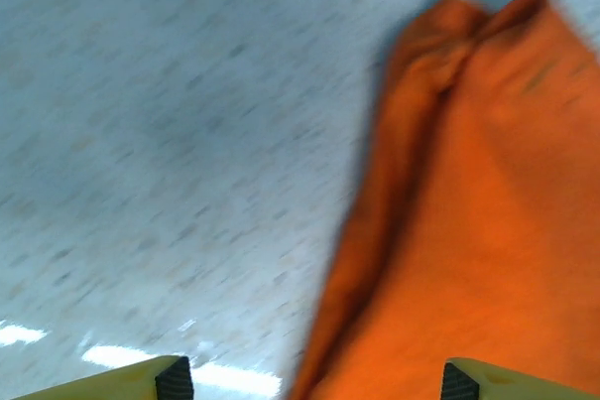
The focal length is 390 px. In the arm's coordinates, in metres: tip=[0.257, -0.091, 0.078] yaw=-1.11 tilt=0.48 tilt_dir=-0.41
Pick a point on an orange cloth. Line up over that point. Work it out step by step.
Orange cloth: pixel (481, 250)
Going straight down, the gripper lands at: (253, 293)
Gap right in the picture ≈ 0.099 m
Gap up in the picture ≈ 0.013 m
Picture right, in the arm's axes = (cos(yaw), sin(yaw)) = (cos(-1.11), sin(-1.11)) = (0.445, -0.896)
Picture up, in the arm's axes = (-sin(yaw), cos(yaw)) = (0.896, 0.445)
Move = gap right × picture right + gap up × picture up = 0.099 × (0.445, -0.896) + 0.013 × (0.896, 0.445) = (0.056, -0.083) m
New position = tip + move = (0.257, -0.091) + (0.056, -0.083) = (0.313, -0.174) m
Distance to move = √(0.056² + (-0.083)²) = 0.100 m
Lined up before the move (within 0.02 m)? 0.100 ≥ 0.02, so no
